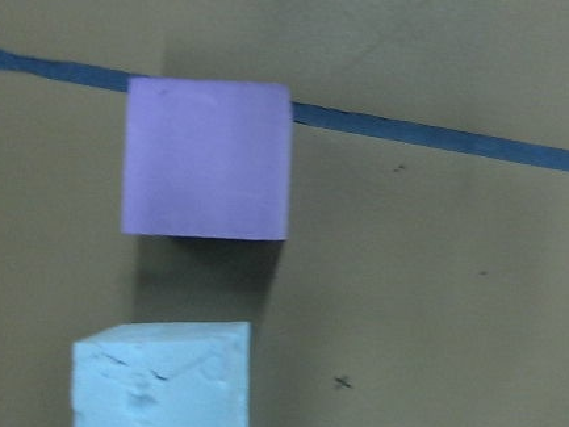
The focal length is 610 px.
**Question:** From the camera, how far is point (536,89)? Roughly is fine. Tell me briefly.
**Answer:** 0.29 meters.

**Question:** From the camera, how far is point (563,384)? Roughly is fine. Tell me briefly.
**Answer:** 0.28 meters.

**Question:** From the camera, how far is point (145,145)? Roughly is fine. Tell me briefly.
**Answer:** 0.24 meters.

